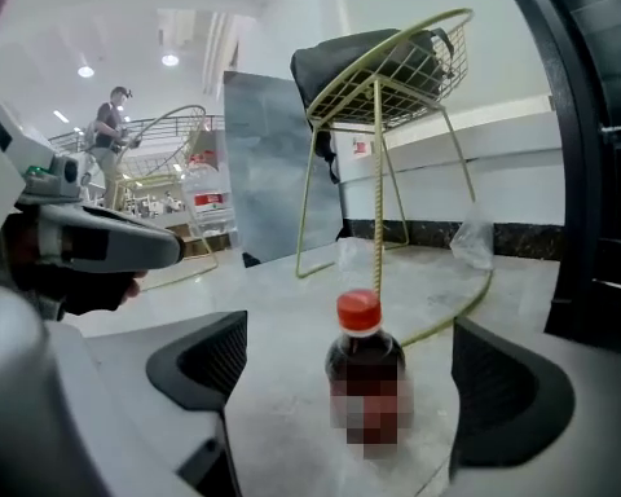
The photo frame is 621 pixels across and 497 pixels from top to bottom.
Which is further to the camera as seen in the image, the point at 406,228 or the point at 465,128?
the point at 406,228

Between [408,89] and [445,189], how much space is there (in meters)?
0.374

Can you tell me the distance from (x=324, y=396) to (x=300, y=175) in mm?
804

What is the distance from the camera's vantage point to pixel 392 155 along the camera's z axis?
0.661 metres

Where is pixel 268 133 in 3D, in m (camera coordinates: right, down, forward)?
(-0.190, -0.471, 0.735)

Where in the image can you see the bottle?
(364, 383)

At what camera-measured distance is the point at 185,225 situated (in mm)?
1395

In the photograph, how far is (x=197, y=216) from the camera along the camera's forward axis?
3.712 feet

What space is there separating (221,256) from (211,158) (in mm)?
646

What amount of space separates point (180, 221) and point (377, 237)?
156.8 cm

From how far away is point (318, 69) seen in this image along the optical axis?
0.311 m

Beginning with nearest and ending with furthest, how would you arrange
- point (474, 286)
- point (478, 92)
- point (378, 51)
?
point (378, 51) → point (474, 286) → point (478, 92)

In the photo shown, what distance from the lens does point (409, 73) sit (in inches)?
9.86

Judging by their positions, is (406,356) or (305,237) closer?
(406,356)

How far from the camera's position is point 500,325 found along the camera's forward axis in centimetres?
21.8

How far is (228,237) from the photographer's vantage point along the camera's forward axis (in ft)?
4.053

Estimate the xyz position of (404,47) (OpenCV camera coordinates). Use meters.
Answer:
(0.151, -0.353, 0.209)

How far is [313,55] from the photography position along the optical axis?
31.8 cm
